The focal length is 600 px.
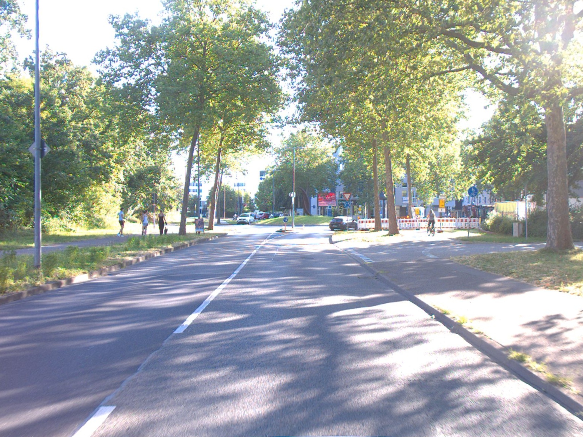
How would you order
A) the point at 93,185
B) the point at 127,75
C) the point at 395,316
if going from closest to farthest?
the point at 395,316 < the point at 127,75 < the point at 93,185

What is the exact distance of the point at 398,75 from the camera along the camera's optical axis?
21968 mm

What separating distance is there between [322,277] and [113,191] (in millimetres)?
51570

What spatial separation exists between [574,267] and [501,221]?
98.0 ft

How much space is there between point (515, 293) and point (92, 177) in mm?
46922

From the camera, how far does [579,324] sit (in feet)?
27.1

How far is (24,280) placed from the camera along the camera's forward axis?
12.5 m

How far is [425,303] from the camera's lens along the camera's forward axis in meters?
10.8

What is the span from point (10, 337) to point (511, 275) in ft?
37.4

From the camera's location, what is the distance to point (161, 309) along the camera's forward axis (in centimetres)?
954

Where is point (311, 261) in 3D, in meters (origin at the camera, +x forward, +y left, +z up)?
(20.03, -0.66, -1.36)

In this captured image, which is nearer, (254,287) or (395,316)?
(395,316)

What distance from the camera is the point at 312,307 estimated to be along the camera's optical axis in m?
9.91

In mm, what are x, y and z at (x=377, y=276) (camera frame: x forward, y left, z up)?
(16121, -2299, -1486)

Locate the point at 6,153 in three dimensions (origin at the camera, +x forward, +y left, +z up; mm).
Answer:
(32822, 15315, 3341)

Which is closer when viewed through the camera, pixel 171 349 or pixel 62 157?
pixel 171 349

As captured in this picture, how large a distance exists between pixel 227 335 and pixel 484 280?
26.4ft

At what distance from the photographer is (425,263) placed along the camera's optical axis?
18.6 m

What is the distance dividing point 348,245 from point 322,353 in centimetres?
2423

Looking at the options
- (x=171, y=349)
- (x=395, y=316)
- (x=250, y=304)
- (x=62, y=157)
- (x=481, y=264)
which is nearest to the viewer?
(x=171, y=349)

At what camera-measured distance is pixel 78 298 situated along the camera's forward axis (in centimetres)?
1096

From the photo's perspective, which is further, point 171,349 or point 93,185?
point 93,185

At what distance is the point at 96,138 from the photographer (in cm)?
5578
